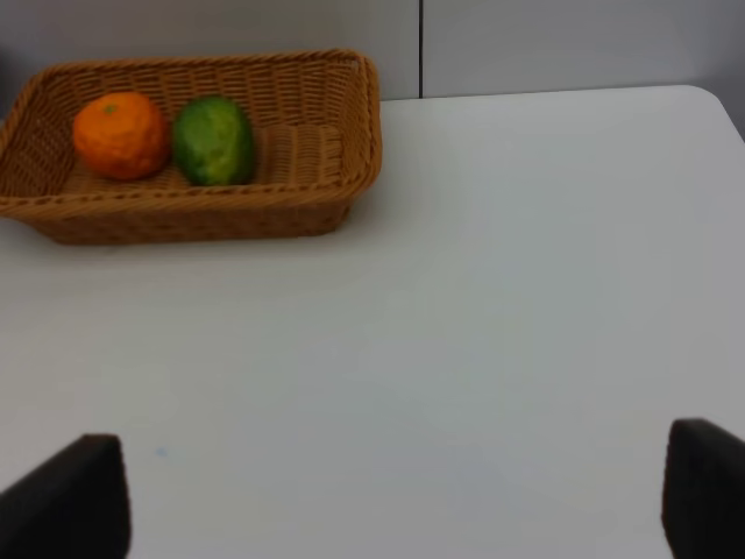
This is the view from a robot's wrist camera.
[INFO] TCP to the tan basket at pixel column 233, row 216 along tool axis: 38 centimeters
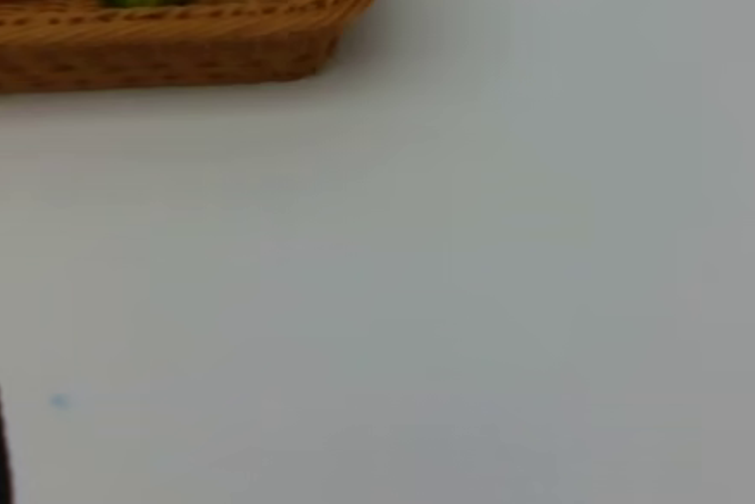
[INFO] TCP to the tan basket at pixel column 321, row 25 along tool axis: 36 centimeters
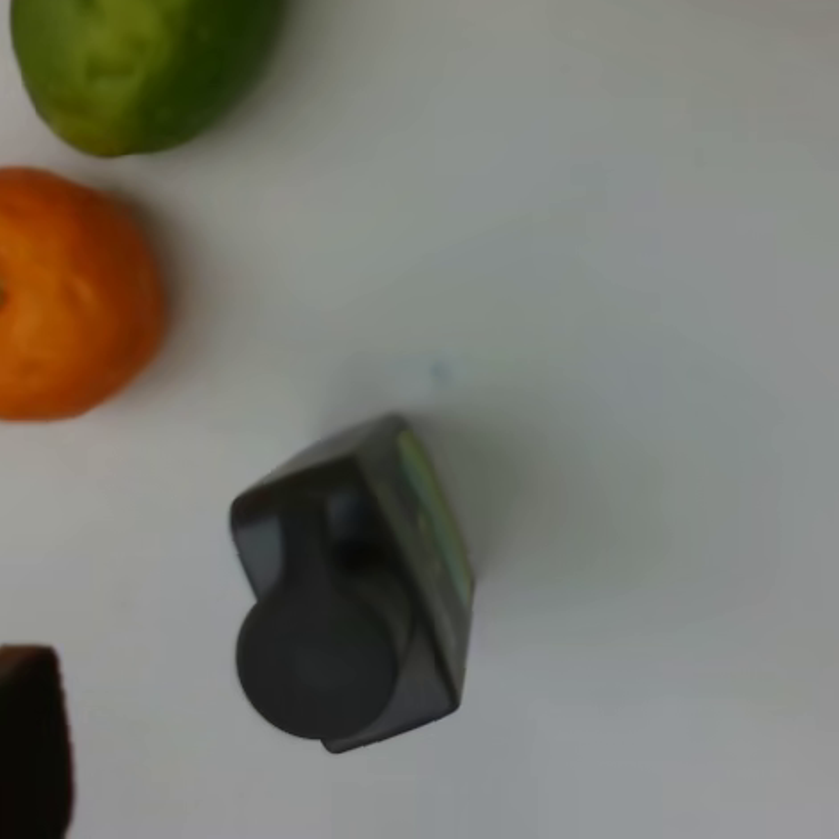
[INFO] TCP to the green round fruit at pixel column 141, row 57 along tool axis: 18 centimeters
